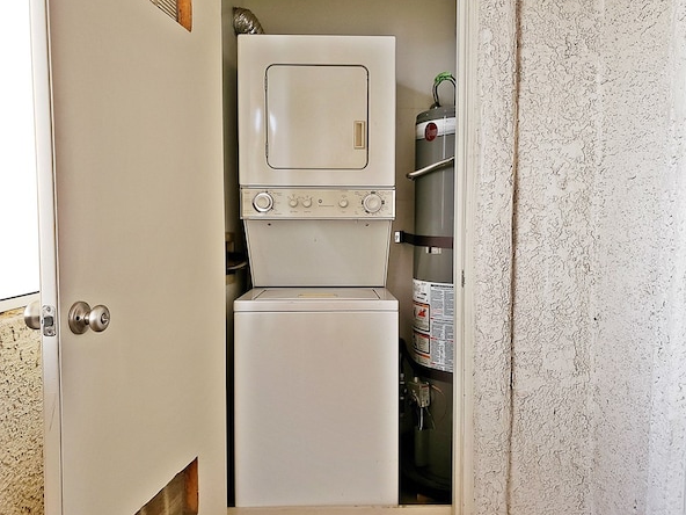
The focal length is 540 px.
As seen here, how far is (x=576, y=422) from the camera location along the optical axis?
1825 mm

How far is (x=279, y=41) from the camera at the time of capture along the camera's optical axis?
215 centimetres

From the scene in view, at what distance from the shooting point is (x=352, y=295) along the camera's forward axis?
6.94 ft

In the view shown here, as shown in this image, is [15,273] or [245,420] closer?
[15,273]

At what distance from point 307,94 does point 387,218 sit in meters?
0.59

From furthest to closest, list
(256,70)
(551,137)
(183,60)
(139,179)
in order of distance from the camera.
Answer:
(256,70) > (551,137) > (183,60) > (139,179)

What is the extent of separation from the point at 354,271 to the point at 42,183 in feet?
5.02

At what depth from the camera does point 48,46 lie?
0.95 meters

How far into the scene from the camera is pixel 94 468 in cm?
108

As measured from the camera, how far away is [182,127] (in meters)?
1.49

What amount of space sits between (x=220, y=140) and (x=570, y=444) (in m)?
1.56

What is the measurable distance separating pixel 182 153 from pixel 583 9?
1.37 m

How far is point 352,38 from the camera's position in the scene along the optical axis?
2.16 metres

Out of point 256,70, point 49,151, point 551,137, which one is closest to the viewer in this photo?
point 49,151

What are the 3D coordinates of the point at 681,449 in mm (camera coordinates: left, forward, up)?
(-869, 1361, -492)

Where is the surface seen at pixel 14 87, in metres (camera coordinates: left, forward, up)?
(0.78, 1.30, 0.40)

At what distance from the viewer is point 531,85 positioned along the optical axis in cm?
179

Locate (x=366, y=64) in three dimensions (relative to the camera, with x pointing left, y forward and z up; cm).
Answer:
(-10, 216, 77)

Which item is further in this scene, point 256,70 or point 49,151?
point 256,70

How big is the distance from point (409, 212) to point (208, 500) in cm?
154

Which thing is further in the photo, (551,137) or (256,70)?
(256,70)

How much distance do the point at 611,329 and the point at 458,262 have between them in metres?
0.53

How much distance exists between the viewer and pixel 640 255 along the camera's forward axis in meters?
1.56
